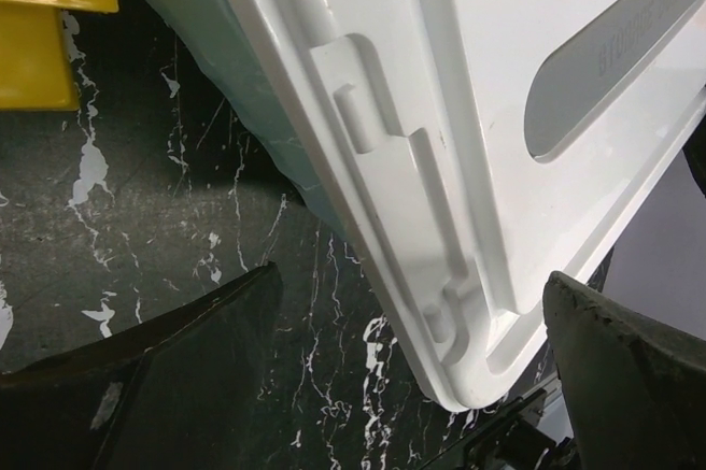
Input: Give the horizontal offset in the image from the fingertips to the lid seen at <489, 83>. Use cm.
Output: The lateral shift required before the jaws line up with the lid seen at <489, 83> is 2.2 cm right.
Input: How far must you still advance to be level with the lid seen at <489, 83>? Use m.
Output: Along the tool axis, the lid seen at <489, 83> sits beyond the tool tip by 0.027 m.
